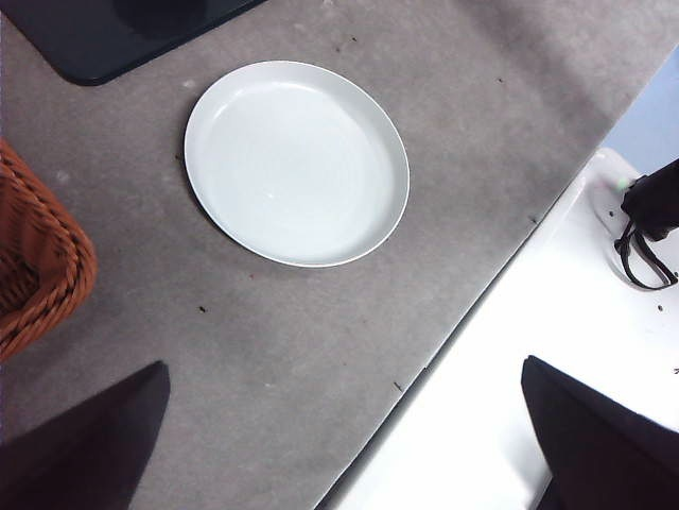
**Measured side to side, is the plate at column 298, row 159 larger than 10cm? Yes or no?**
yes

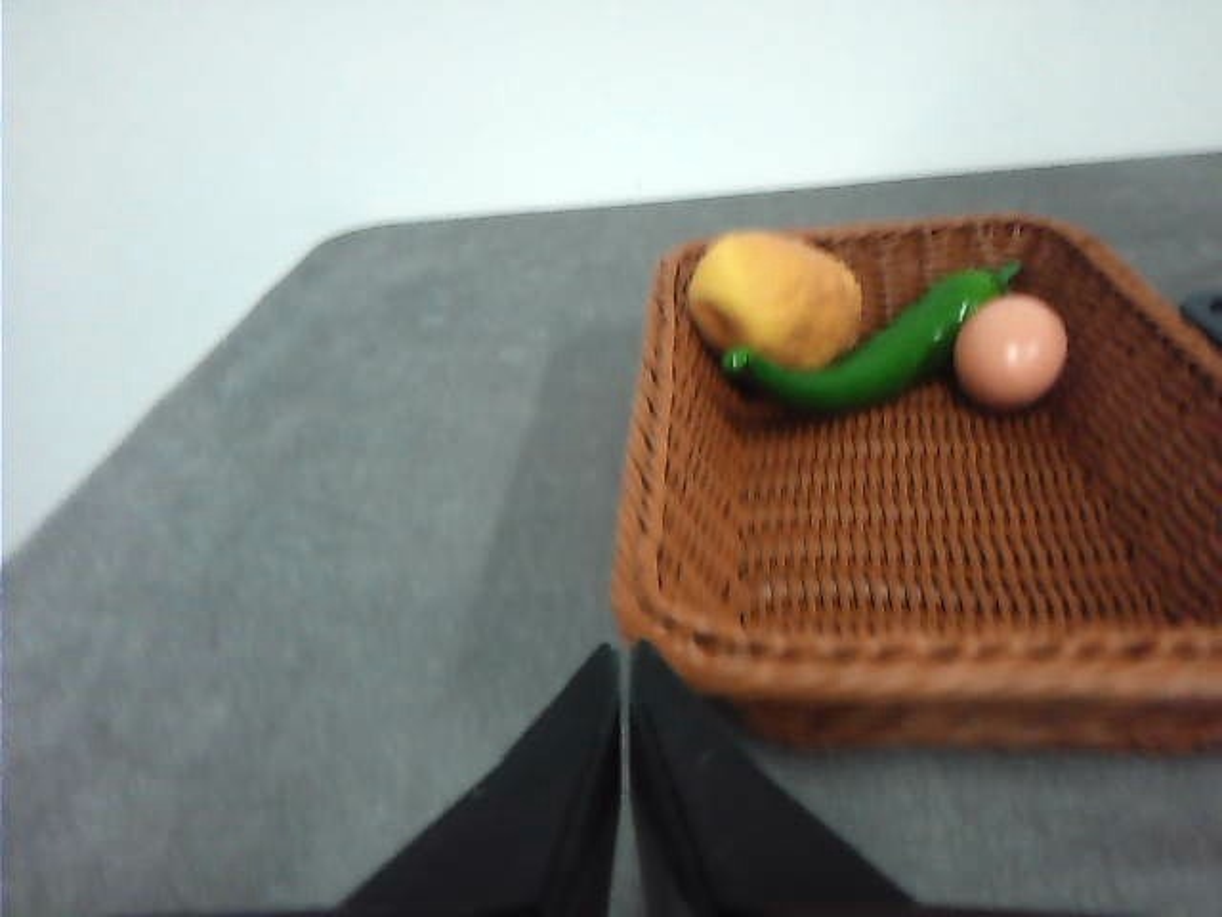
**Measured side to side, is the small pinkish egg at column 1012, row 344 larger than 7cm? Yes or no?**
no

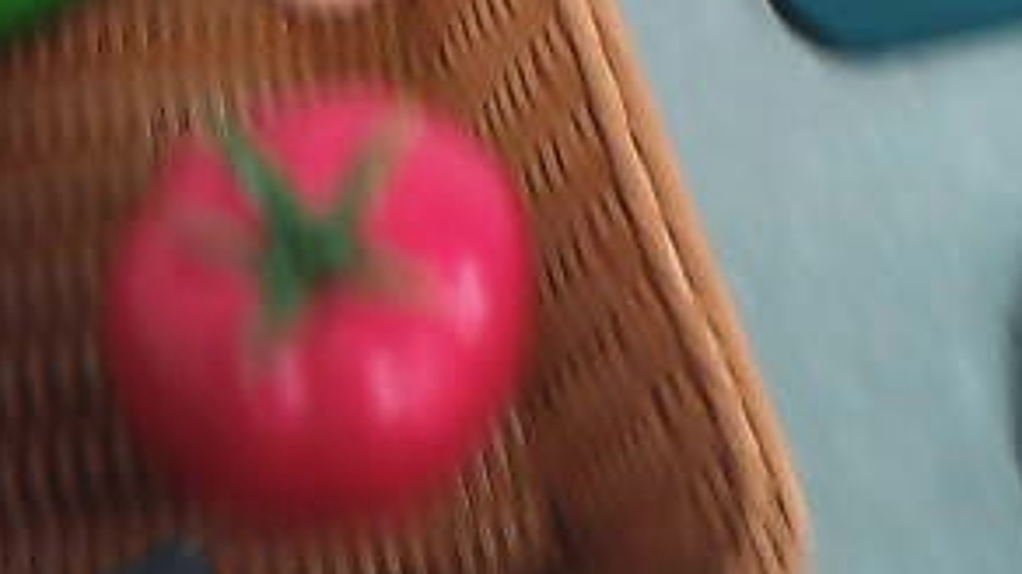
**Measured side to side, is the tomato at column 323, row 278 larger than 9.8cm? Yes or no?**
no

